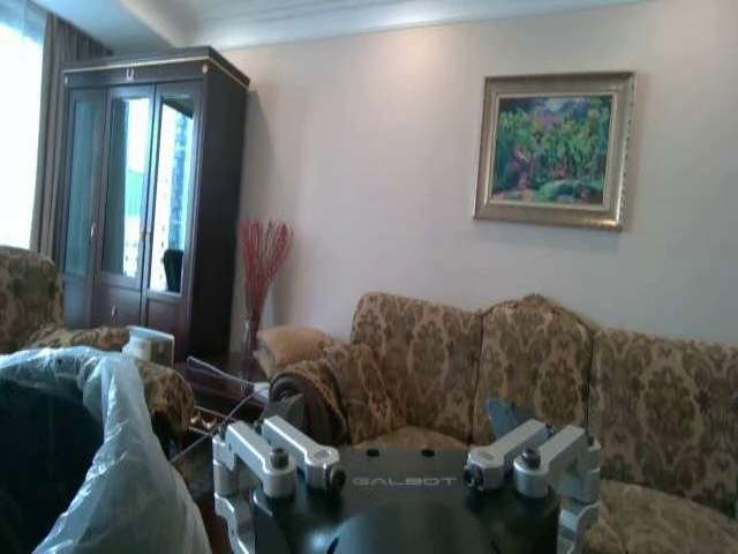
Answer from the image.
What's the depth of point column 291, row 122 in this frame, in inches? 112.0
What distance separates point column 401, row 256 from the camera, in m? 2.473
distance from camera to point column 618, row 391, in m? 1.718
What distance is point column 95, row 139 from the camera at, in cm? 313.3
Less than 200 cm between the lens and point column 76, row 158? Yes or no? no
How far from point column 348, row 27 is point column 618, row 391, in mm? 2392
